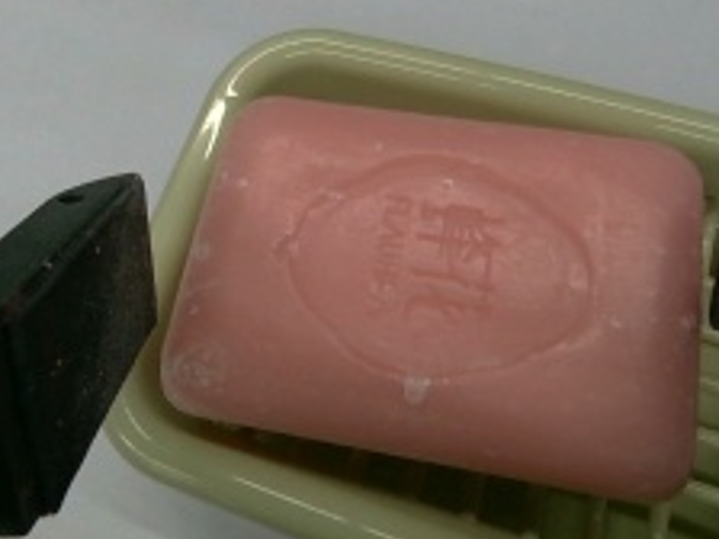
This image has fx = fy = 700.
Measured along its longest side, the pink soap bar @ <438, 306> is about 76 millimetres.
The physical width of the pink soap bar @ <438, 306> comes out to 51 millimetres.
In camera coordinates, the pink soap bar @ <438, 306> has a depth of 101 millimetres.
